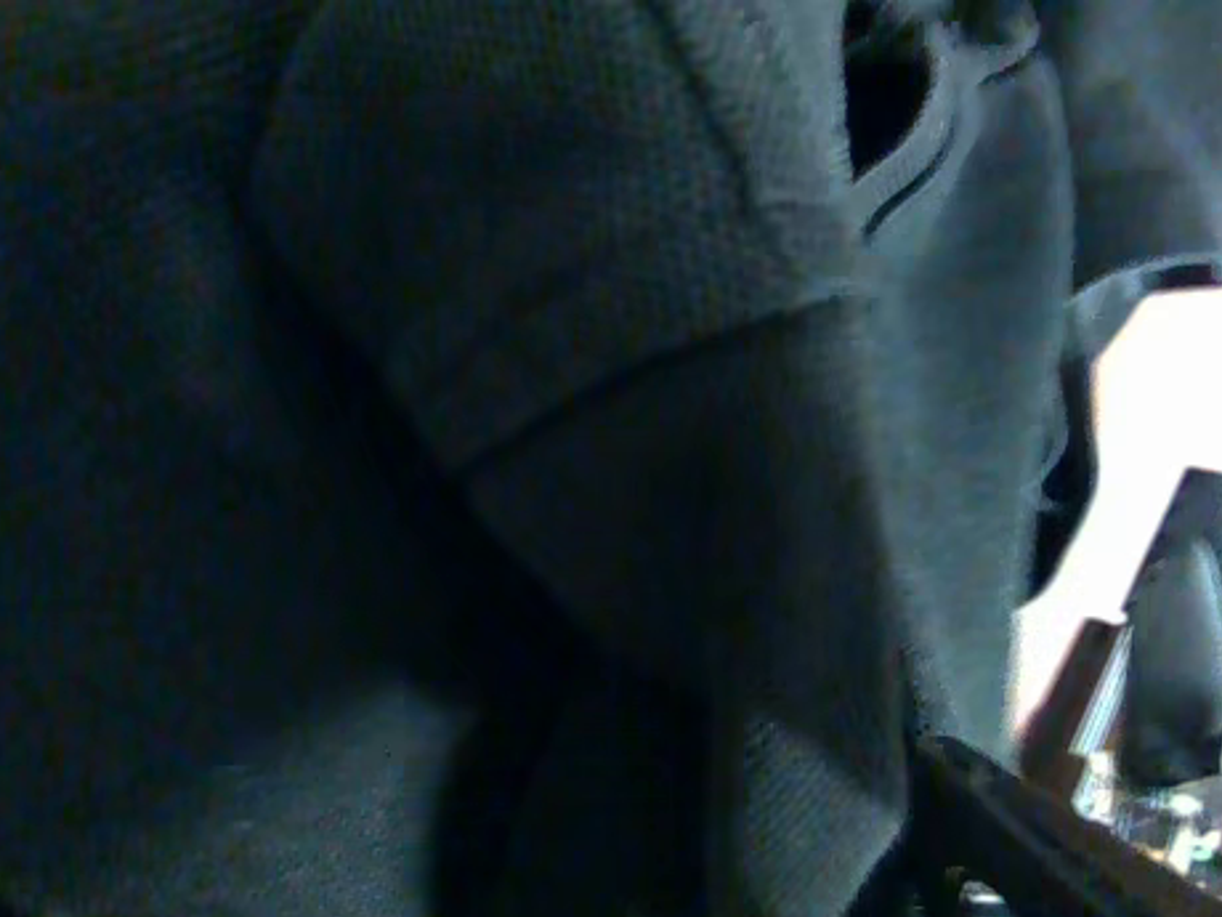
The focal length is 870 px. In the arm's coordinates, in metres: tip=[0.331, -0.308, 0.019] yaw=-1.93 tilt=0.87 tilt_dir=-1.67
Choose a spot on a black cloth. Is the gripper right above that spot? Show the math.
Black cloth: at (394, 381)
Spot straight below the gripper: (571, 784)
Error right in the picture ≈ -0.011 m
Error up in the picture ≈ 0.044 m
Picture right, in the arm's axes = (cos(yaw), sin(yaw)) = (cos(-1.93), sin(-1.93)) = (-0.352, -0.936)
Picture up, in the arm's axes = (-sin(yaw), cos(yaw)) = (0.936, -0.352)
Move = error right · picture right + error up · picture up = -0.011 · (-0.352, -0.936) + 0.044 · (0.936, -0.352) = (0.045, -0.005) m
New position = tip + move = (0.331, -0.308) + (0.045, -0.005) = (0.376, -0.313) m
Length of the move = √(0.045² + (-0.005)²) = 0.045 m
Lined up (within 0.02 m)? 0.045 ≥ 0.02, so no
